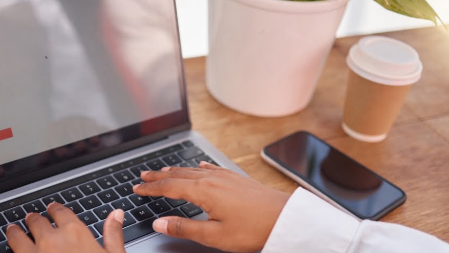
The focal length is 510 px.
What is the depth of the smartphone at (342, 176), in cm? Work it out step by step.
Edge pixels: (275, 141), (391, 211)
Physical span across the view ≈ 19.2 cm
Span in the image = sqrt((391 - 275)^2 + (211 - 141)^2) = 135 px
Depth = focal length * physical span / span in the image = 510 * 19.2 / 135 = 72.5 cm
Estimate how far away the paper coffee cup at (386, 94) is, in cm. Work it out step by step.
Edge pixels: (379, 35), (379, 141)
Physical span across the view ≈ 15.9 cm
Span in the image = 141 - 35 = 106 px
Depth = focal length * physical span / span in the image = 510 * 15.9 / 106 = 76.5 cm
